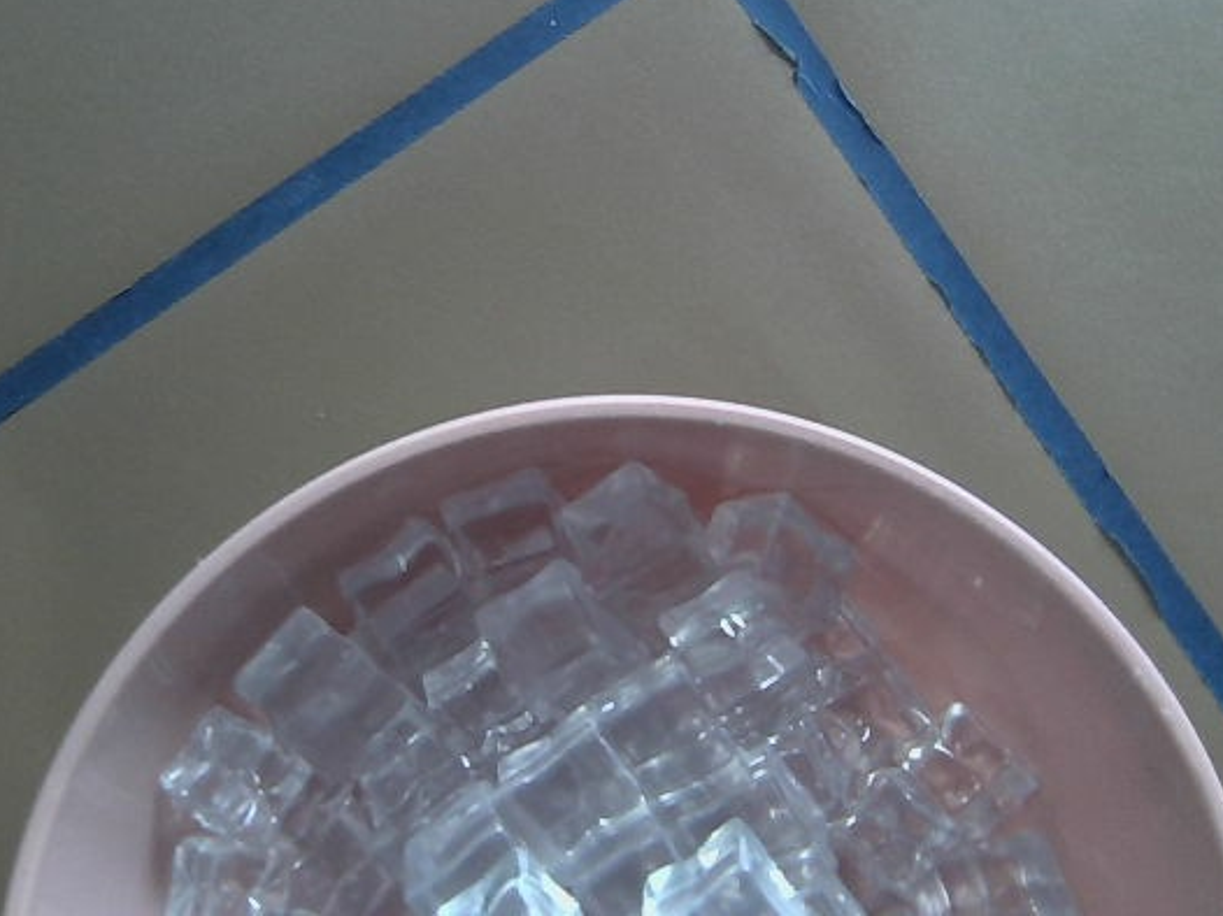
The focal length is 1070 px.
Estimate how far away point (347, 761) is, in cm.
21.6
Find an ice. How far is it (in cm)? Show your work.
Pixel: (231, 777)
Opposite edges: (186, 744), (286, 816)
Apparent size = sqrt((286 - 186)^2 + (816 - 744)^2) = 123 px
Real size: about 2.5 cm
Distance from the camera = focal length * real size / apparent size = 1070 * 2.5 / 123 = 21.7 cm
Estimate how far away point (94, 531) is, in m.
0.269
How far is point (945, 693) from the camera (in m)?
0.223
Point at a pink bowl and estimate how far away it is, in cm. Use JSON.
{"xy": [980, 612], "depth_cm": 20.2}
